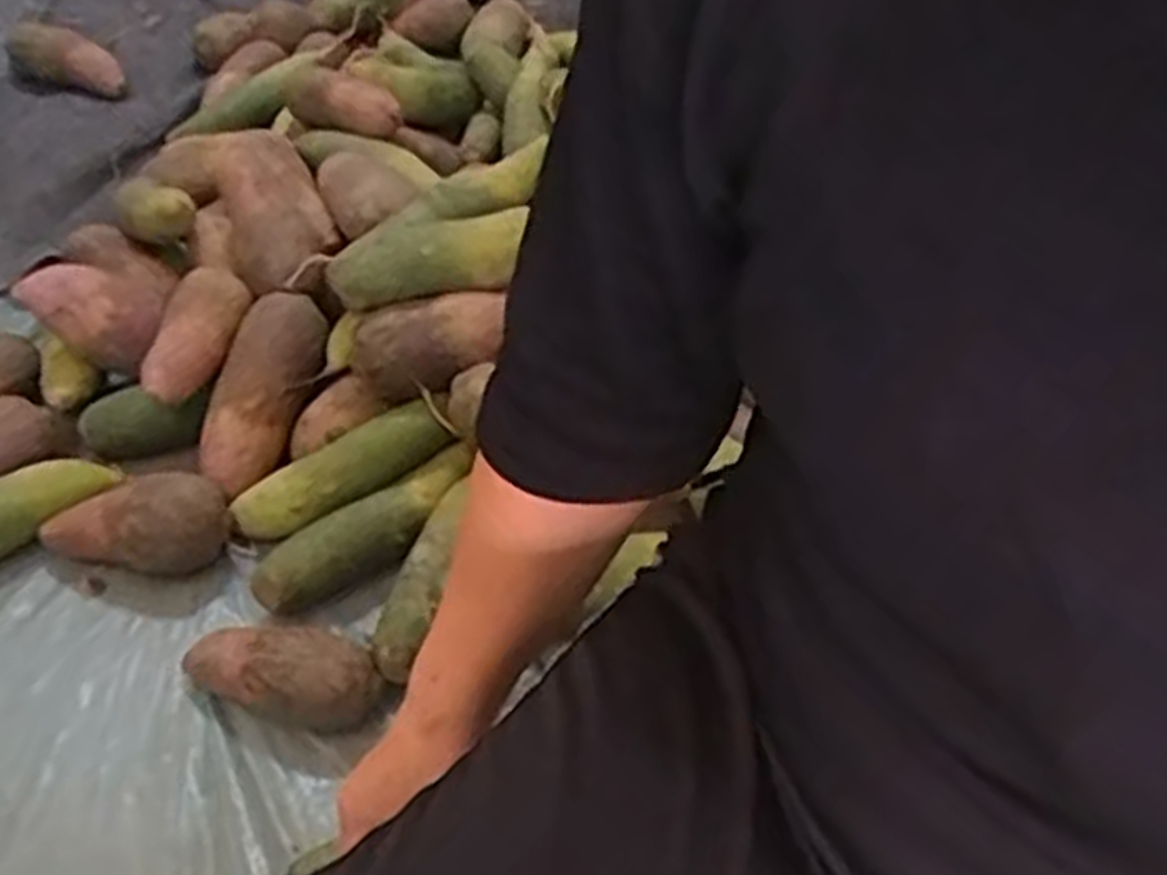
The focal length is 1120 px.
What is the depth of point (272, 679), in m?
0.738
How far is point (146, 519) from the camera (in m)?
0.824
